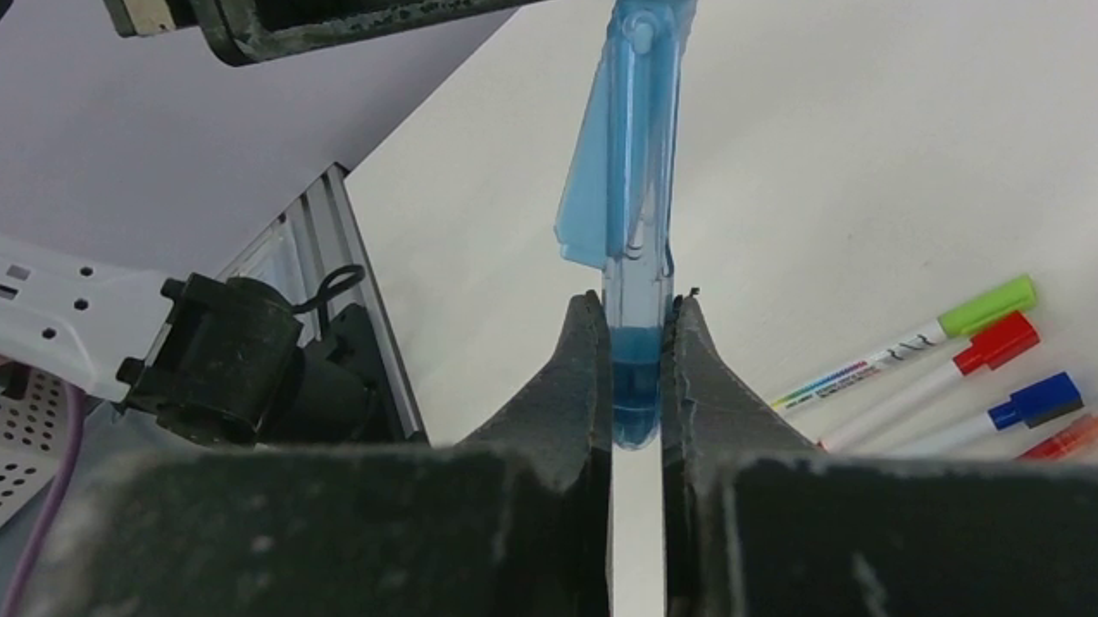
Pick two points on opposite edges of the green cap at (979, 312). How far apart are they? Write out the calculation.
True span ≈ 4.0 cm
Edge pixels: (943, 329), (1033, 287)
Span in the image = sqrt((1033 - 943)^2 + (329 - 287)^2) = 99 px
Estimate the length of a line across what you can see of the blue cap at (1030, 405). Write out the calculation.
True span ≈ 3.3 cm
Edge pixels: (991, 421), (1076, 388)
Span in the image = sqrt((1076 - 991)^2 + (421 - 388)^2) = 91 px
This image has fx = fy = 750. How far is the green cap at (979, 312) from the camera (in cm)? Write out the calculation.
Distance = focal length * true span / span in the image = 750 * 4.0 / 99 = 30.3 cm
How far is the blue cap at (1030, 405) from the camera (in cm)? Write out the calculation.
Distance = focal length * true span / span in the image = 750 * 3.3 / 91 = 27.2 cm
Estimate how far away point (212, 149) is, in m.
0.678
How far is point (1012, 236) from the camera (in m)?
0.333
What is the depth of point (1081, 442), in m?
0.276
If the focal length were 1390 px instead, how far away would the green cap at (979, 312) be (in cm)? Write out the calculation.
Distance = focal length * true span / span in the image = 1390 * 4.0 / 99 = 56.2 cm
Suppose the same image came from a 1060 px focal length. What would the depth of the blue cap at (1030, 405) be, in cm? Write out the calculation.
Distance = focal length * true span / span in the image = 1060 * 3.3 / 91 = 38.4 cm
